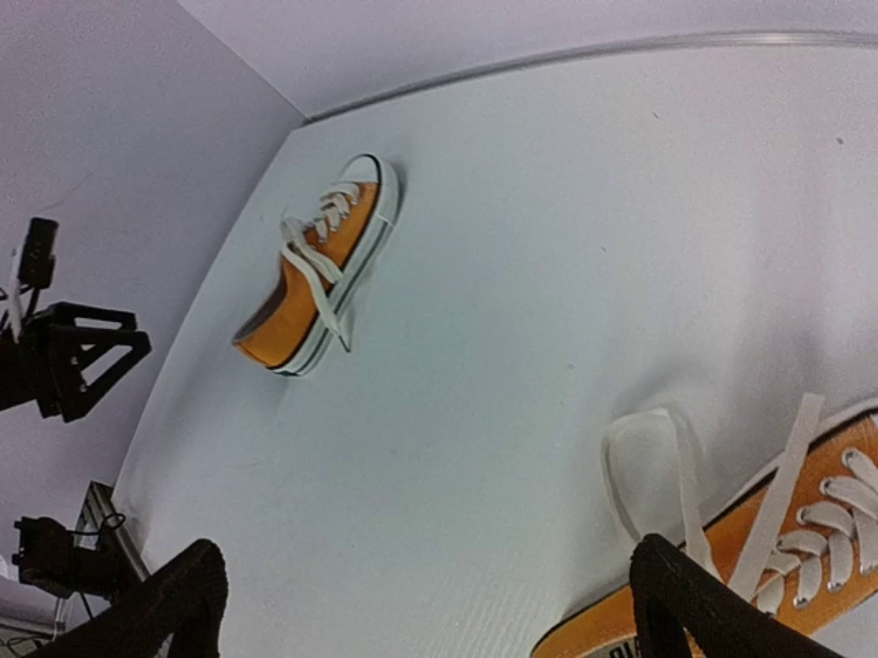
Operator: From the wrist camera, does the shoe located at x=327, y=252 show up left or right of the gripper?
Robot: left
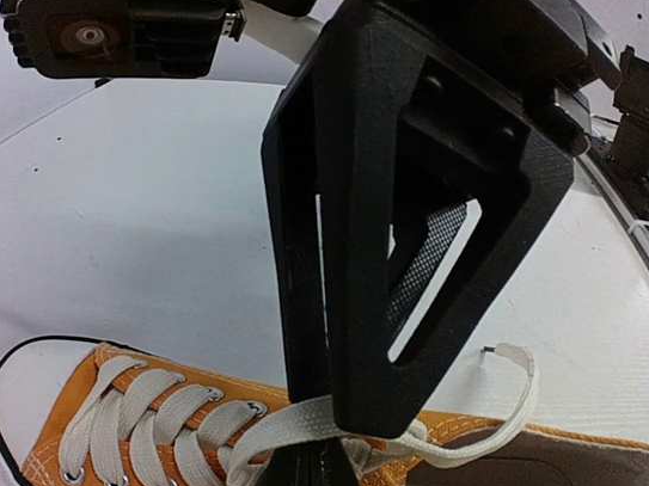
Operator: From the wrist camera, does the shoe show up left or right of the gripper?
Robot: left
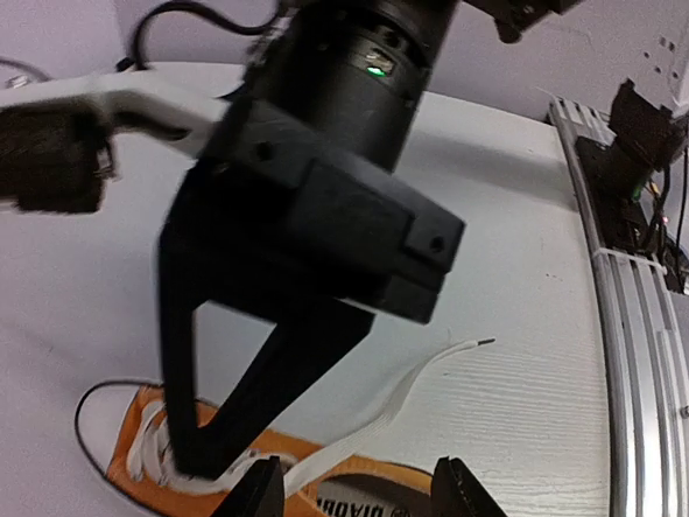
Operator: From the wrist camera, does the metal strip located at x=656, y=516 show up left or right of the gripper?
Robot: right
